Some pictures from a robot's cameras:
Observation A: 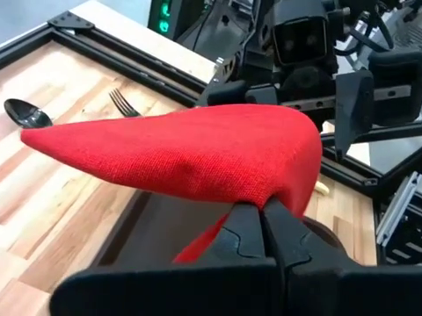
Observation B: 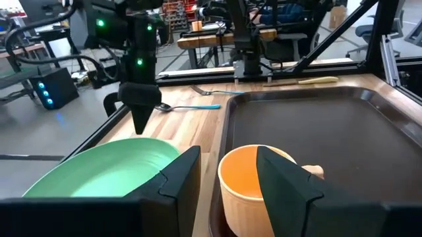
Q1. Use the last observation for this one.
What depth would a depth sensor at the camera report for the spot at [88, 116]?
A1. 272.8 centimetres.

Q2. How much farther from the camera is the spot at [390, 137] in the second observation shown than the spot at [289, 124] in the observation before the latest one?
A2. 23.6 centimetres.

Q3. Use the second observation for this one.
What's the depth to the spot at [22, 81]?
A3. 321.8 centimetres.

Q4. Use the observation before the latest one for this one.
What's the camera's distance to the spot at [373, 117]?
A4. 23.9 centimetres.

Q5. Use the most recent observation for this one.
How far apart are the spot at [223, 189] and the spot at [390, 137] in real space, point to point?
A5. 35.2 centimetres.

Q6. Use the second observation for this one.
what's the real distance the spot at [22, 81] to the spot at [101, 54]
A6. 398.2 centimetres.

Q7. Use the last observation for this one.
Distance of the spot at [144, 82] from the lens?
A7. 37.5 centimetres.

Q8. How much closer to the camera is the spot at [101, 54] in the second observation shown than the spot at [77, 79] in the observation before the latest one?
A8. 18.1 centimetres.

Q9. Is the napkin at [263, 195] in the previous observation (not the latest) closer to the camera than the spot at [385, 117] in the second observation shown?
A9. Yes.

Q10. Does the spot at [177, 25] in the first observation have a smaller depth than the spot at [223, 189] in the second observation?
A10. No.

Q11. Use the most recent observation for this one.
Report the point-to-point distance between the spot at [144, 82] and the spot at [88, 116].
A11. 277.9 centimetres.

